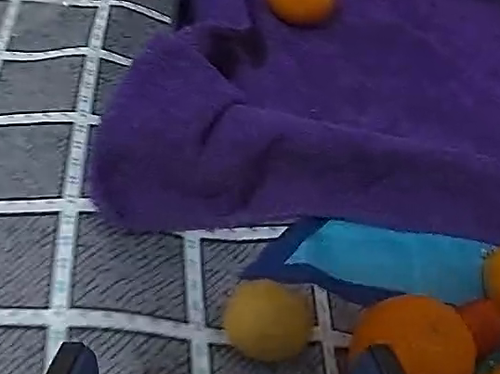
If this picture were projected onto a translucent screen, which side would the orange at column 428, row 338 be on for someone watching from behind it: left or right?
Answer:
left
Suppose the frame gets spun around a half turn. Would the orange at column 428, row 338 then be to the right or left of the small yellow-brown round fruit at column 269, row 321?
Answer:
left
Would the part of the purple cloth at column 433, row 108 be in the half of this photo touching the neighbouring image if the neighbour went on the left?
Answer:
no
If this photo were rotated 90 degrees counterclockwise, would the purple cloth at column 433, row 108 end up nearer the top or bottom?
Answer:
top
